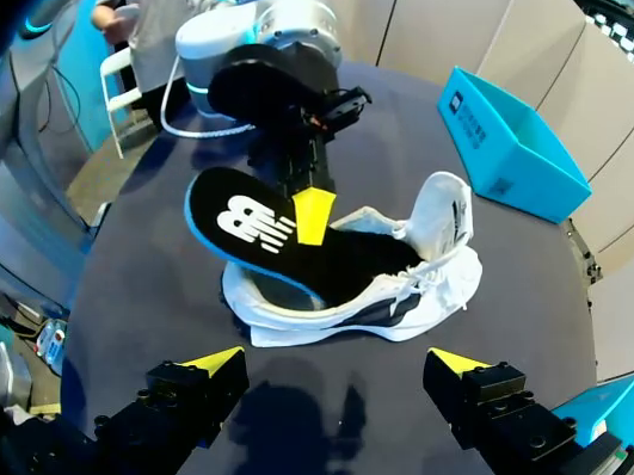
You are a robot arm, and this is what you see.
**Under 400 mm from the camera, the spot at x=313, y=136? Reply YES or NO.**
YES.

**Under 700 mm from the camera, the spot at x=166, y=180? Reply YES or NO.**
YES.

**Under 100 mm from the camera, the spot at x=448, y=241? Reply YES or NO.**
NO.

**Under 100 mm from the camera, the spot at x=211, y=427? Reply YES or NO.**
YES.

